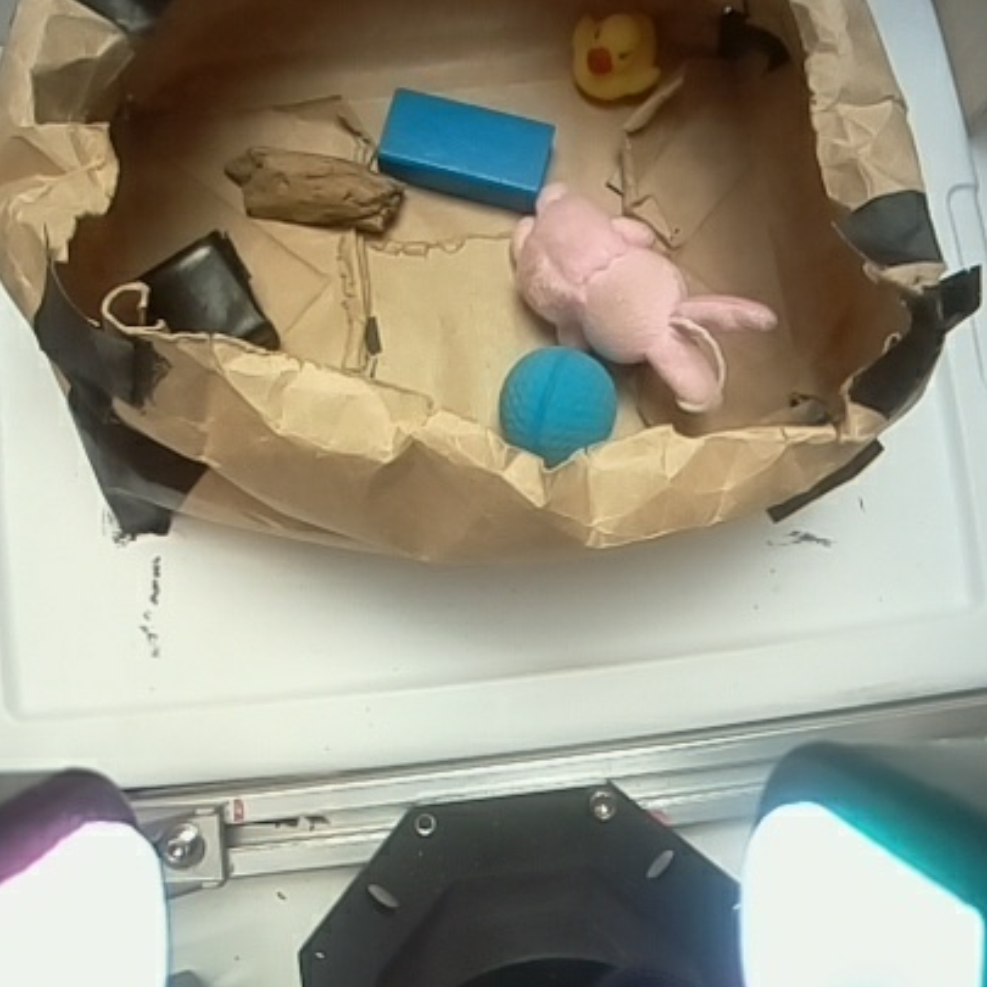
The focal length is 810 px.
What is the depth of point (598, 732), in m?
0.29
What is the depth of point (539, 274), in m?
0.27
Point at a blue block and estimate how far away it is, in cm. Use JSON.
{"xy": [486, 157], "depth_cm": 29.2}
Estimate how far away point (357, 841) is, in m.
0.28
